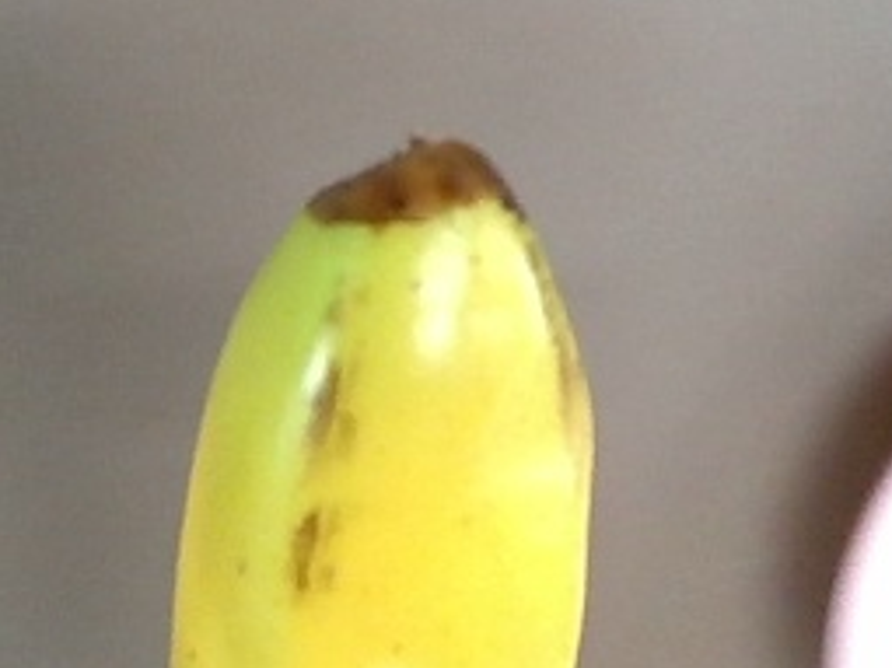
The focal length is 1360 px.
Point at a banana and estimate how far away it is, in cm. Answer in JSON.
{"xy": [383, 554], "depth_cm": 10.8}
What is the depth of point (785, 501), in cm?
30.4
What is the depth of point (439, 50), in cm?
27.1
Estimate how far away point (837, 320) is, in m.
0.290
